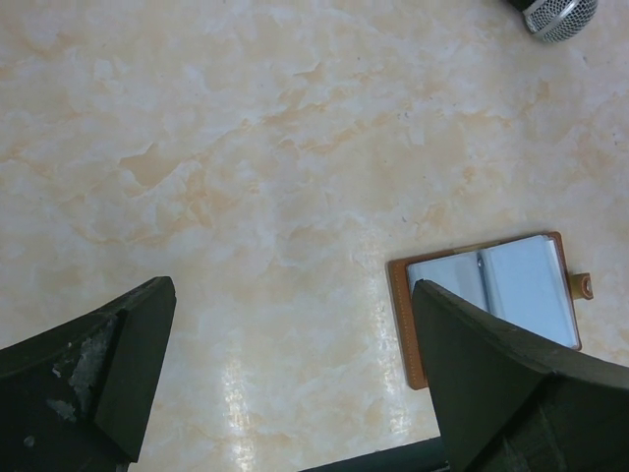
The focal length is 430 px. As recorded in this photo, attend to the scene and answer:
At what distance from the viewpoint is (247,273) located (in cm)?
31.9

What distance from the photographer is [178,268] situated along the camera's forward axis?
30.7cm

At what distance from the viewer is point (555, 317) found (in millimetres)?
363

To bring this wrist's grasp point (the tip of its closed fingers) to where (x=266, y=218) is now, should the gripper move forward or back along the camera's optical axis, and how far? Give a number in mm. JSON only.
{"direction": "forward", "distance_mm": 177}

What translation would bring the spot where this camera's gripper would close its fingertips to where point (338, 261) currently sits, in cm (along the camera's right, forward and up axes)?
(2.7, 18.8, 0.0)

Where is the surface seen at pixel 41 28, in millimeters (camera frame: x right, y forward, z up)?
(-199, 296, 152)

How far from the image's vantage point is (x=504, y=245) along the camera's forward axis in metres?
0.362

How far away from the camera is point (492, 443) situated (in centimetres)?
9.1

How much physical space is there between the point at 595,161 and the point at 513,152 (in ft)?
0.280

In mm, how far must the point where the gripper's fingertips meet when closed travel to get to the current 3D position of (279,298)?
178

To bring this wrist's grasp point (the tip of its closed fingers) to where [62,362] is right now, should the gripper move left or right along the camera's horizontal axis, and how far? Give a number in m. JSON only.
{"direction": "left", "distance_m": 0.038}

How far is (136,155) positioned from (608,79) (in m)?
0.432

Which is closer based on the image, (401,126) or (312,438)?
(312,438)

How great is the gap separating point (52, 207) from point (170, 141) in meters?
0.096

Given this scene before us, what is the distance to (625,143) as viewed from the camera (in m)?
0.412

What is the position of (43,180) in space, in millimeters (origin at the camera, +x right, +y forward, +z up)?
(-193, 289, 39)

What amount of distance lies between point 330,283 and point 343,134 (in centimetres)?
12.1

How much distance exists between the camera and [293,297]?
32.7 centimetres

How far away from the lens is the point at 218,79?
1.066 feet

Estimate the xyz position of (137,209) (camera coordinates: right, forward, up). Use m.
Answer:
(-0.130, 0.303, 0.019)

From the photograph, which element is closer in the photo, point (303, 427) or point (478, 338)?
point (478, 338)

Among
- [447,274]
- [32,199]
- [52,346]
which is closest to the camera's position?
[52,346]

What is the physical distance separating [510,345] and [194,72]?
30.5cm

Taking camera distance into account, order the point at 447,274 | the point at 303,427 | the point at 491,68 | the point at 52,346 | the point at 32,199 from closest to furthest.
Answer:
the point at 52,346
the point at 32,199
the point at 303,427
the point at 447,274
the point at 491,68

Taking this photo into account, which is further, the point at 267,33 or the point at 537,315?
the point at 537,315

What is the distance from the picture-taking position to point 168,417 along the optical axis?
0.298m

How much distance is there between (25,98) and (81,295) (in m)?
0.147
